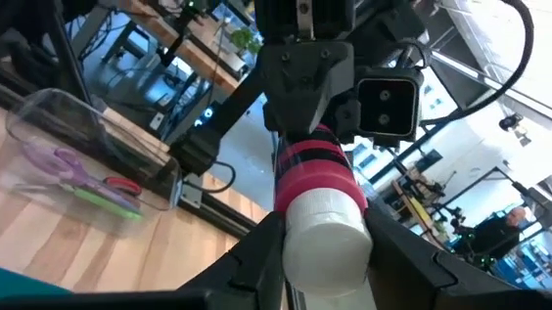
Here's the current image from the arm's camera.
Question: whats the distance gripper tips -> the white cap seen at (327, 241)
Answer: approx 21 millimetres

